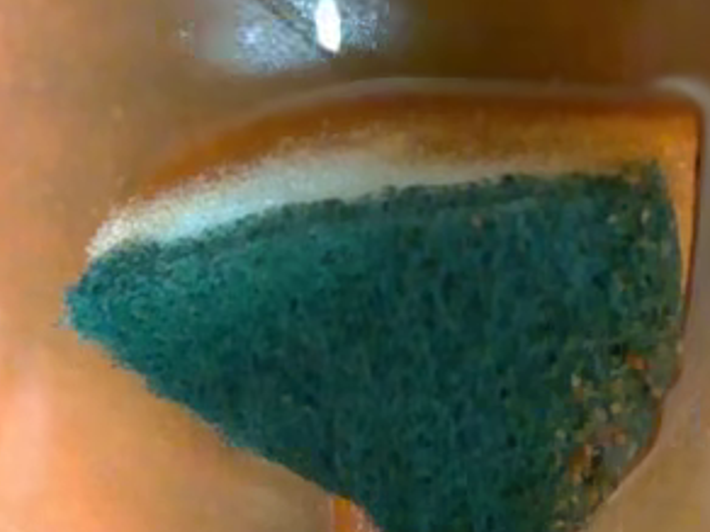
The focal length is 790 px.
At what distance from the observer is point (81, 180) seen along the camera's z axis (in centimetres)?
8.8

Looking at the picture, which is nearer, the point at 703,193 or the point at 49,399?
the point at 703,193

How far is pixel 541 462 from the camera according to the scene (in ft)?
0.232

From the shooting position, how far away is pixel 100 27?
0.082 m

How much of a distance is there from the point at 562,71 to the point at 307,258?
3.1 centimetres

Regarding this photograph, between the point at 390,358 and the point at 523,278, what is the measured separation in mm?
14

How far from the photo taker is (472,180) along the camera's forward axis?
69mm

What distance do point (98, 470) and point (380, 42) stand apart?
64mm

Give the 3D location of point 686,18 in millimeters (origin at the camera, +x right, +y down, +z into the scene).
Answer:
(33, -24, 73)

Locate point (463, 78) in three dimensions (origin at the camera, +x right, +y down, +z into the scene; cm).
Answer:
(1.1, -1.9, 7.8)

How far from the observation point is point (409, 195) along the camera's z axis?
0.070 meters

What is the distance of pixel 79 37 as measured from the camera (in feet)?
0.270

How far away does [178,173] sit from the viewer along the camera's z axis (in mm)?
86

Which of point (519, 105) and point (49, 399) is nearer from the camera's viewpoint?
point (519, 105)

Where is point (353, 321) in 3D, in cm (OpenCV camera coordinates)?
(0.0, 0.5, 7.2)

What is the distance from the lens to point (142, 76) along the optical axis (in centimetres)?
8.3

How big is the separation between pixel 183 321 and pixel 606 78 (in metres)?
0.048

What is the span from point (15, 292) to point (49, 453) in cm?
2.2

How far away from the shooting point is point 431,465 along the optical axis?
0.072 meters

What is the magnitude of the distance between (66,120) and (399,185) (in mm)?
38

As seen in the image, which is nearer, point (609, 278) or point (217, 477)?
point (609, 278)
